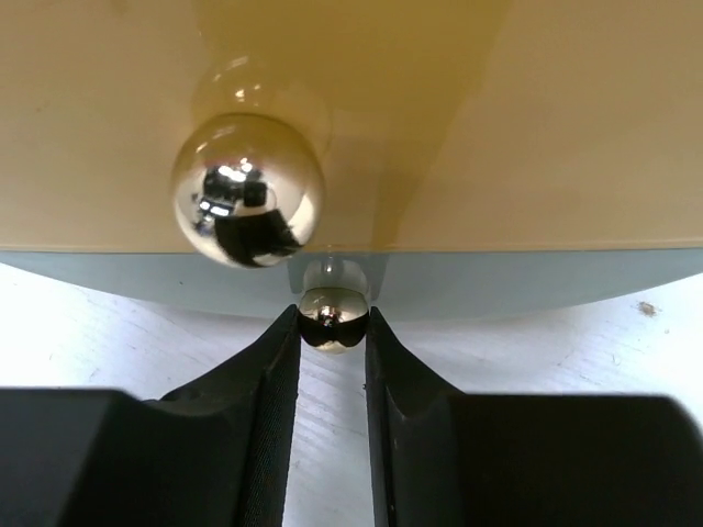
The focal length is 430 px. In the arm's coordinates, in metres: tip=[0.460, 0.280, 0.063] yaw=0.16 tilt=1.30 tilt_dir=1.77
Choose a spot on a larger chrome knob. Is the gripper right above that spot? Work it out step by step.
Larger chrome knob: pixel (247, 176)
Spot straight below the gripper: (333, 317)
Error right in the picture ~ 0.004 m
Error up in the picture ~ -0.004 m
Picture right, in the arm's axes = (cos(yaw), sin(yaw)) = (cos(0.16), sin(0.16)) = (0.987, 0.159)
Picture up, in the arm's axes = (-sin(yaw), cos(yaw)) = (-0.159, 0.987)
Move = error right * picture right + error up * picture up = 0.004 * (0.987, 0.159) + (-0.004) * (-0.159, 0.987) = (0.005, -0.003) m
Goal = tip + move = (0.460, 0.280) + (0.005, -0.003) = (0.465, 0.277) m
Length of the move = sqrt(0.005**2 + (-0.003)**2) = 0.006 m
Lined up (within 0.02 m)? 0.006 < 0.02, so yes
